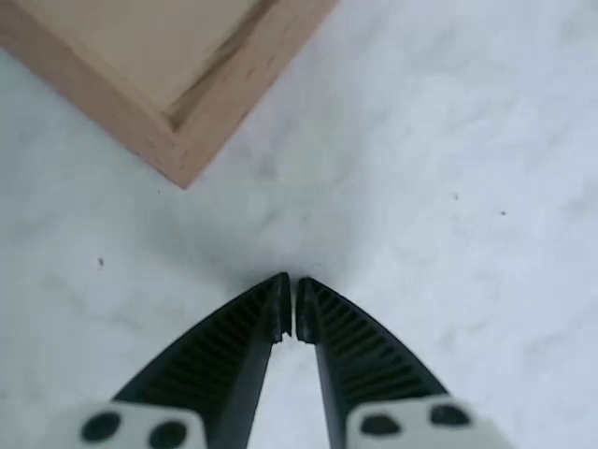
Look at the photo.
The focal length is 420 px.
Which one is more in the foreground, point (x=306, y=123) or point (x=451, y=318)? Point (x=306, y=123).
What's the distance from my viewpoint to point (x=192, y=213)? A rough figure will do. 11 centimetres.
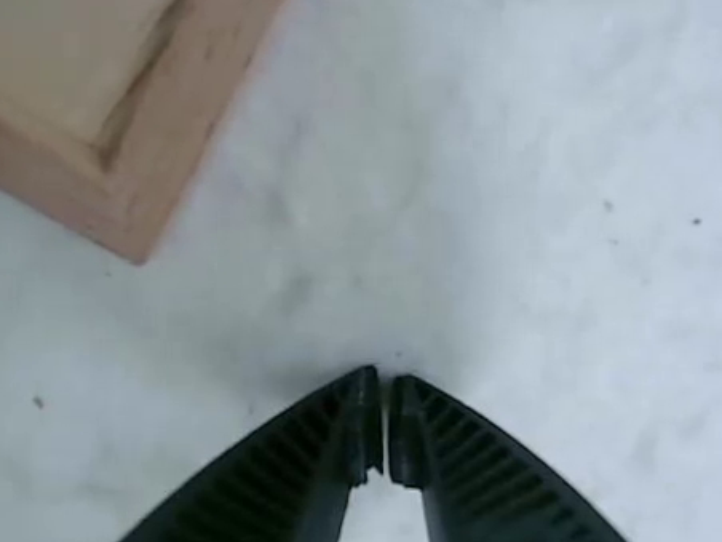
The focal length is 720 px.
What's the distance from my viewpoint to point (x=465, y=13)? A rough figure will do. 10 centimetres.
